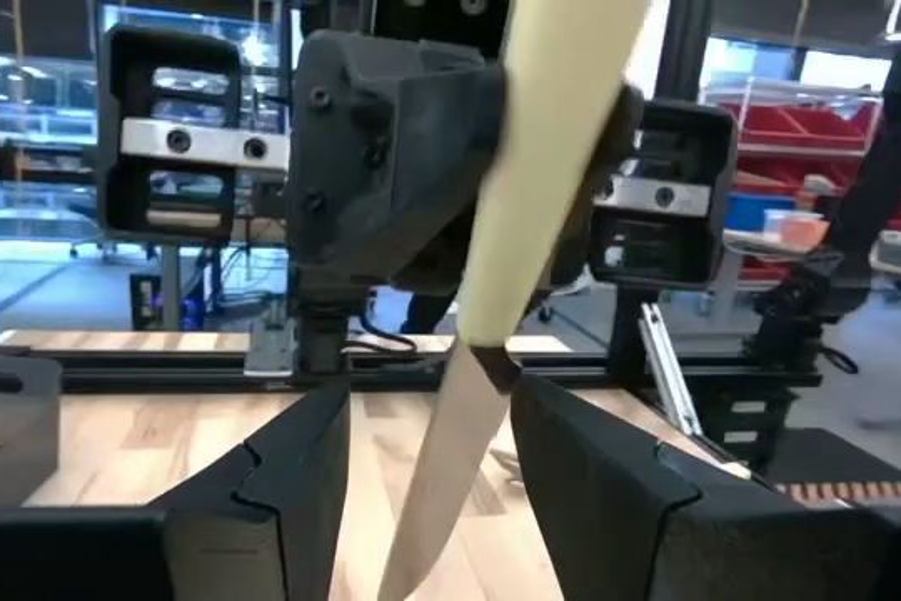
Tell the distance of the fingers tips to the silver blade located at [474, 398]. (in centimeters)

1.0 centimeters

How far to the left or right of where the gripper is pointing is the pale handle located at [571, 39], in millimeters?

14 millimeters to the right

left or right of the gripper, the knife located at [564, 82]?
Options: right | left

right

